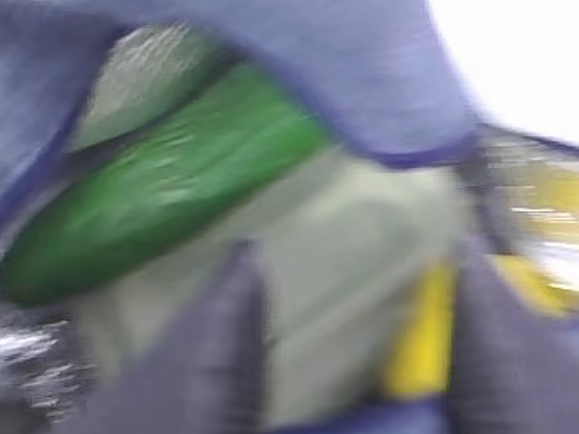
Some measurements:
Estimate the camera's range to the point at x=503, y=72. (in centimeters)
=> 32.5
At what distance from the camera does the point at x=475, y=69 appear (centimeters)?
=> 33.1
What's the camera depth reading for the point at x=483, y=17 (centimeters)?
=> 33.4
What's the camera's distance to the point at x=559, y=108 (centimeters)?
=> 31.3
